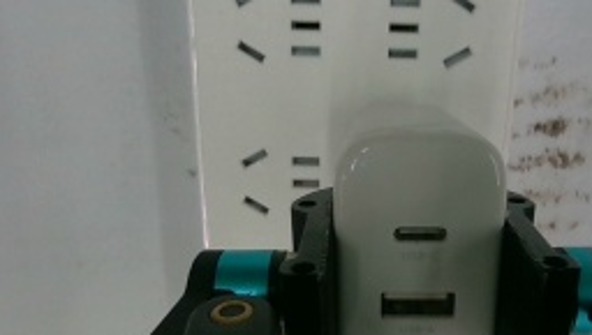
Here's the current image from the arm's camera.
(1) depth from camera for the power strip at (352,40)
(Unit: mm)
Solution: Depth: 131 mm.
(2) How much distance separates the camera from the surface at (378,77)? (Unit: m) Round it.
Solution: Estimated at 0.13 m.
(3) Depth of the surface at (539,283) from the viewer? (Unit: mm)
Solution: The depth is 74 mm.
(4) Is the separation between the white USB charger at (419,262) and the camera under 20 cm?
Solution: yes
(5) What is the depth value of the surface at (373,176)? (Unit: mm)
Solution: 88 mm or so.
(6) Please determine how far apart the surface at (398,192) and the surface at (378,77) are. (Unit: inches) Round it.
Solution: Around 2 in.
